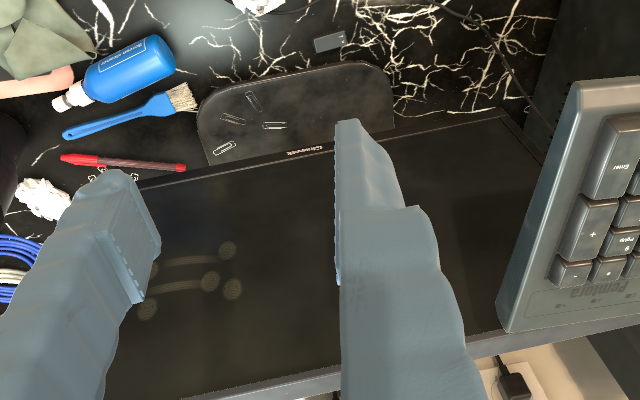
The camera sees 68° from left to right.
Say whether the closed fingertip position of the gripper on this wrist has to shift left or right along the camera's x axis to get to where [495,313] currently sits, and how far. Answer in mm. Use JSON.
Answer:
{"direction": "right", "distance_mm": 118}

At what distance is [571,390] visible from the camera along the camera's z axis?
61.1 centimetres

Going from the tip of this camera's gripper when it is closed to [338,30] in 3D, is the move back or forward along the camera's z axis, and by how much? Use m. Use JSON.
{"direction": "forward", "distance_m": 0.307}

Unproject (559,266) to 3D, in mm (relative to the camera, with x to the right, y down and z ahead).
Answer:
(122, 34, 242)

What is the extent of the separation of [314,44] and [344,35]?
0.033 metres

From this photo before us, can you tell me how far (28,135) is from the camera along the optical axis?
1.721 ft

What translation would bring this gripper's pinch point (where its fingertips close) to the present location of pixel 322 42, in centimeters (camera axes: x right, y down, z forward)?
(-0.6, -15.1, 30.9)

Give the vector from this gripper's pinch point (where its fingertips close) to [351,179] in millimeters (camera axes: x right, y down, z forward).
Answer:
(1, 9, -53)

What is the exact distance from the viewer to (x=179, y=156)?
0.572m

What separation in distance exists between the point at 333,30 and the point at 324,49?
2.1cm

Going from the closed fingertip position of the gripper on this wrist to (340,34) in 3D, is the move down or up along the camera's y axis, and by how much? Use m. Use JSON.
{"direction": "up", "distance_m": 0.158}

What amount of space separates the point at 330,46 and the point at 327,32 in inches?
0.57

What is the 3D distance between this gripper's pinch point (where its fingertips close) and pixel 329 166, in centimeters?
30.8

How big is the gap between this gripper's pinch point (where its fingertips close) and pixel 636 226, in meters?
0.153

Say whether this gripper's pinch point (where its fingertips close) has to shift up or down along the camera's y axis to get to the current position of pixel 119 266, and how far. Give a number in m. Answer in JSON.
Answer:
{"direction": "down", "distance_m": 0.037}

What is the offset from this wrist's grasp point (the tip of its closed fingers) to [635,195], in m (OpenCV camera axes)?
(0.137, 0.013, 0.027)

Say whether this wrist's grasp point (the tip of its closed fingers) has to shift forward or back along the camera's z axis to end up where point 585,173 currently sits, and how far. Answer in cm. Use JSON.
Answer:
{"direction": "forward", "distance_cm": 2.1}

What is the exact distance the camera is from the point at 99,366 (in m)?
0.134

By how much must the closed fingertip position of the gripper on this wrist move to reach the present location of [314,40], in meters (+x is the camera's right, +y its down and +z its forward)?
(-0.014, -0.152, 0.307)

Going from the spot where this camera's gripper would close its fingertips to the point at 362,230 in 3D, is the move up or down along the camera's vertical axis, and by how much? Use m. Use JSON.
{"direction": "down", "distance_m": 0.022}
